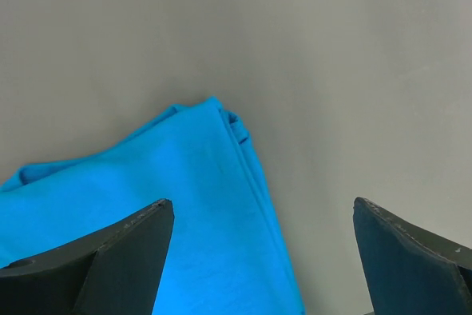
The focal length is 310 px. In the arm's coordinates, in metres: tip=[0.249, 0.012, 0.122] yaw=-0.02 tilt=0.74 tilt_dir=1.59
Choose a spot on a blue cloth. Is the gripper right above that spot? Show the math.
Blue cloth: at (229, 302)
Going straight down, the gripper lands at: (268, 172)
Offset right in the image ~ -0.030 m
Offset up in the image ~ -0.099 m
Image right, in the arm's axes = (cos(yaw), sin(yaw)) = (cos(-0.02), sin(-0.02)) = (1.000, -0.020)
Image up, in the arm's axes = (-sin(yaw), cos(yaw)) = (0.020, 1.000)
Move = offset right * image right + offset up * image up = -0.030 * (1.000, -0.020) + (-0.099) * (0.020, 1.000) = (-0.032, -0.098) m
Goal = tip + move = (0.249, 0.012) + (-0.032, -0.098) = (0.217, -0.086) m
Length of the move = sqrt((-0.032)**2 + (-0.098)**2) = 0.103 m
Lined up (within 0.02 m)? 0.103 >= 0.02, so no
